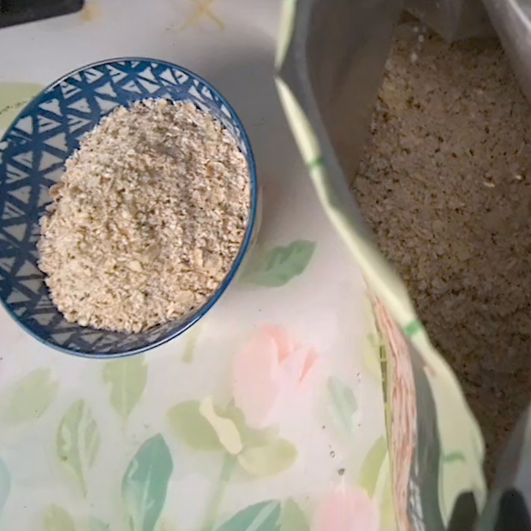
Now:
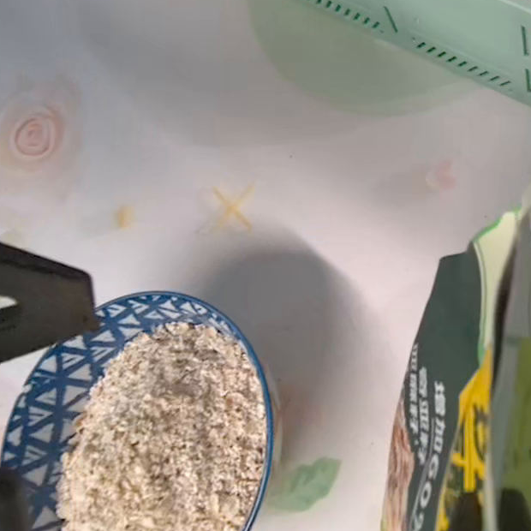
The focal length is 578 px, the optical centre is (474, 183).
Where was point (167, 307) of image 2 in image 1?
[146, 77]
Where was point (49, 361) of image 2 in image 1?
[25, 122]
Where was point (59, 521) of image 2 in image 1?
[42, 274]
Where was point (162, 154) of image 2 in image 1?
out of view
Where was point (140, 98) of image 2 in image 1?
out of view
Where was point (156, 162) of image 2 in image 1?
out of view
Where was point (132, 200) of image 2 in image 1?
out of view
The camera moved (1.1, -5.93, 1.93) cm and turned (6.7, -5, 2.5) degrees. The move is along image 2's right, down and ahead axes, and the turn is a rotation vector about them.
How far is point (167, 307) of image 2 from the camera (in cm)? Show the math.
In image 1: (146, 77)
Lens distortion: small, but non-square pixels can throw off triangulation
Depth by eye ≈ 26.0 cm
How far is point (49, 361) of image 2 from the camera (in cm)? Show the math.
In image 1: (25, 122)
Lens distortion: small, but non-square pixels can throw off triangulation
Depth by eye ≈ 25.2 cm
